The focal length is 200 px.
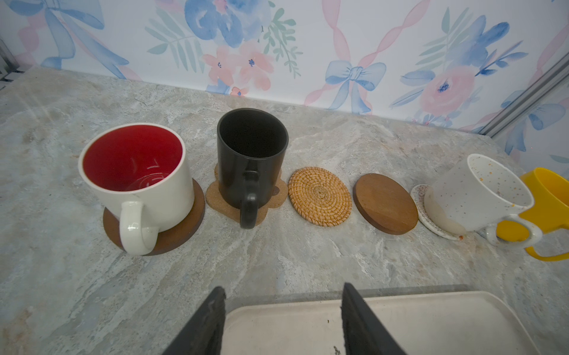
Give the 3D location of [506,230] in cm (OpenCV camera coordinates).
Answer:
(36.9, 7.4, 32.4)

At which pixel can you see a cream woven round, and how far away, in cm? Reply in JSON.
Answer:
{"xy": [419, 200], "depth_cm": 35.9}

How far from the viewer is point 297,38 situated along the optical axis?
40.2 centimetres

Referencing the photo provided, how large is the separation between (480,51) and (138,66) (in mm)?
754

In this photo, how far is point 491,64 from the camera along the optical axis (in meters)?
0.48

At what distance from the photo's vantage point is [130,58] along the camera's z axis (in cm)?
39.4

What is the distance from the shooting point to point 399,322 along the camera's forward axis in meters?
0.23

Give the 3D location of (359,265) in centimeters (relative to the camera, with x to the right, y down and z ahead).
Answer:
(10.6, 10.5, 26.8)

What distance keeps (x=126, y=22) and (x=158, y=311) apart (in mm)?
445

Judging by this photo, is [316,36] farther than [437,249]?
Yes

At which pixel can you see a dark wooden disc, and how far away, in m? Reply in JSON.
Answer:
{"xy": [193, 218], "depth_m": 0.245}

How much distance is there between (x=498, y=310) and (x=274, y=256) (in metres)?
0.31

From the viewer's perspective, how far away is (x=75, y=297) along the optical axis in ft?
0.62

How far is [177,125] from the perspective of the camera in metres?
0.35

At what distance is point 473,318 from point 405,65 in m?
0.47

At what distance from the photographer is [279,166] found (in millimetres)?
235

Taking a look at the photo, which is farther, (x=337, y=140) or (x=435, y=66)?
(x=435, y=66)

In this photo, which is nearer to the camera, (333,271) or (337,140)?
(333,271)

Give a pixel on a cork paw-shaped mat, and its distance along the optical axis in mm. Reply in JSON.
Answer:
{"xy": [212, 194], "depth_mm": 277}

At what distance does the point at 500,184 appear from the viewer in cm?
30.6
